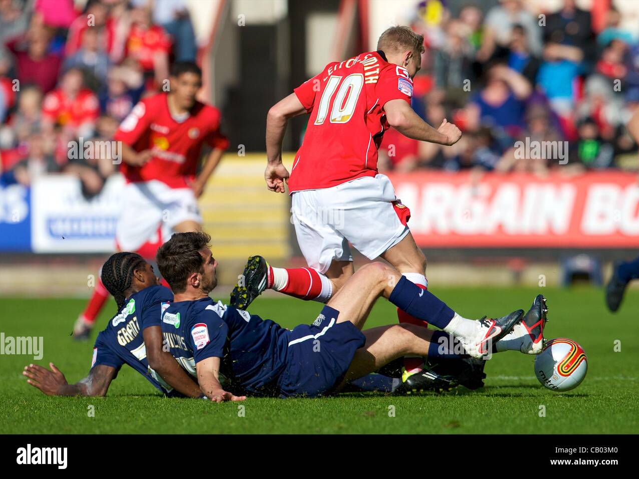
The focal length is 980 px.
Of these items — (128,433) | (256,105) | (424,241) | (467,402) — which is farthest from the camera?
(256,105)

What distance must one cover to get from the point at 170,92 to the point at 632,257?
28.5 feet

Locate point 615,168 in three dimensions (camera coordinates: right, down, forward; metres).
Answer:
(4.74, -1.14, 15.76)

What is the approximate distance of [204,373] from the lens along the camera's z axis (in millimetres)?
5108

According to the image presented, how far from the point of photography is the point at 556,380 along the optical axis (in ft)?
18.8

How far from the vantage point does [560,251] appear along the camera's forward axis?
15540mm

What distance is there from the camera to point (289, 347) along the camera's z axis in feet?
17.9

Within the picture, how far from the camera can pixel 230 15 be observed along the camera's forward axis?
2000 cm

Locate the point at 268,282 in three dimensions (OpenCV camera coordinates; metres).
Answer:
(-0.32, 0.27, 6.07)

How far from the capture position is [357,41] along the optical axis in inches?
789

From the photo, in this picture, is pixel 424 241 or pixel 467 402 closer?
pixel 467 402

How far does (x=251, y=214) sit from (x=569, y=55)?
6351mm

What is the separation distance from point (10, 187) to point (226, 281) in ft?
12.8

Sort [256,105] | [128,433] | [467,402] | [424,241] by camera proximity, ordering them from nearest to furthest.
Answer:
[128,433]
[467,402]
[424,241]
[256,105]

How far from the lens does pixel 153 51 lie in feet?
60.1

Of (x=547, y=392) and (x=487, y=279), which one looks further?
(x=487, y=279)

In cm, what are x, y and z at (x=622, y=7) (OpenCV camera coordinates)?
(599, -459, 1942)

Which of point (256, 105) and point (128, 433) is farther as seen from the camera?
point (256, 105)

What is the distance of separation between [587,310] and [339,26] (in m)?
9.64

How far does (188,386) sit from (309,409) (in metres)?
0.81

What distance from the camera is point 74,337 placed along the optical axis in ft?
32.1

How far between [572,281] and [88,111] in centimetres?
904
